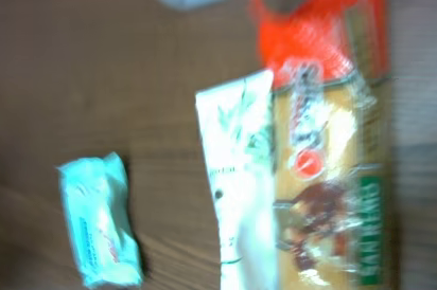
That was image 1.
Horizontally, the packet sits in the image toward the left.
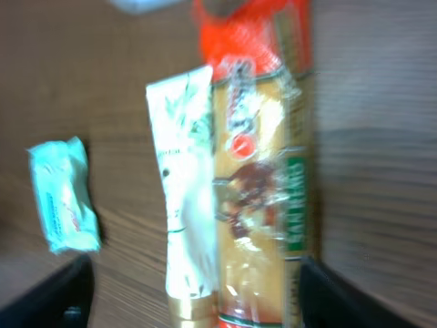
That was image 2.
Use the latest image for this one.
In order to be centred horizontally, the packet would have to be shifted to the right.
